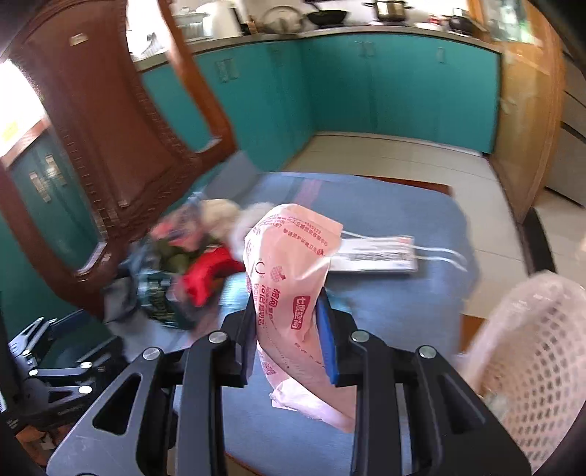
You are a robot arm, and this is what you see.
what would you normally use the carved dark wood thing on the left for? It's a chair, so it's for sitting on.
Can you tell how far the point at (180, 126) is from the camera in centimeters? A rough figure will do. Digits only. 60
How far back from the lens is the point at (374, 199) in centimeters? A rough figure will do. Digits only. 29
From this vantage point, how far off is the pink paper bag at (293, 286) in centimeters? A rough figure will do. Digits only. 11
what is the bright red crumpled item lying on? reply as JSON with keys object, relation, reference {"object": "red crumpled item", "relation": "on", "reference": "table"}
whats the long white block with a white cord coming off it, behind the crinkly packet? a power strip
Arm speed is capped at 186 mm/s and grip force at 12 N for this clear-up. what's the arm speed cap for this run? 186 mm/s
